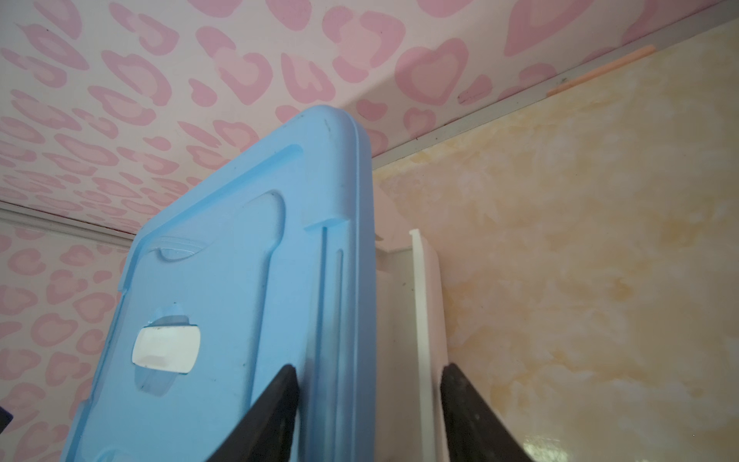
Depth to the spot at (182, 383), please.

146 mm.

What's the camera depth reading for the spot at (228, 400)?

117 mm.

The spot at (558, 121) is how far from the camera?

235 mm.

Find the depth of the spot at (171, 250).

227 mm.

From the camera's viewpoint, is the spot at (509, 253) closer in than the spot at (305, 278)?

No.

